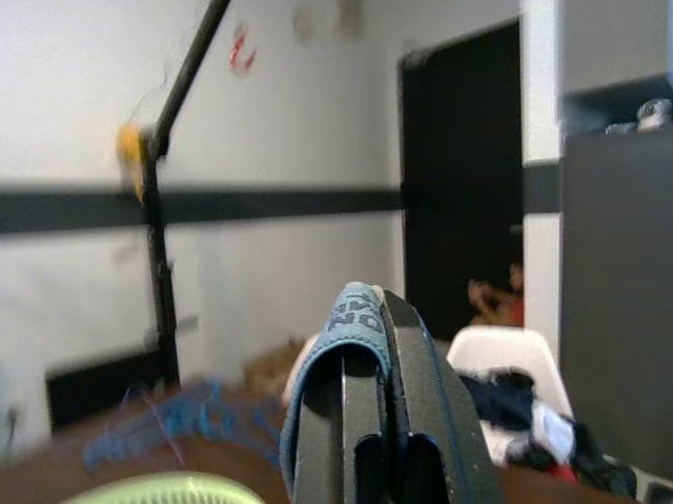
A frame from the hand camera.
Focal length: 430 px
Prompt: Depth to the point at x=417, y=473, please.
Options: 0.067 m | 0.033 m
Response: 0.067 m

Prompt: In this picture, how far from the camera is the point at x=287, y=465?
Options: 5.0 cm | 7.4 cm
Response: 7.4 cm

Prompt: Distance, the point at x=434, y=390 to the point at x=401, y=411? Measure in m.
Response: 0.008 m

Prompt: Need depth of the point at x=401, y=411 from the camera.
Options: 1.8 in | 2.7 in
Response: 2.7 in

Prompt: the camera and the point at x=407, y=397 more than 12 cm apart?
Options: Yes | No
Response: No

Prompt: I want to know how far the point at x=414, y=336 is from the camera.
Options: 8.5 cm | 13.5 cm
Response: 8.5 cm

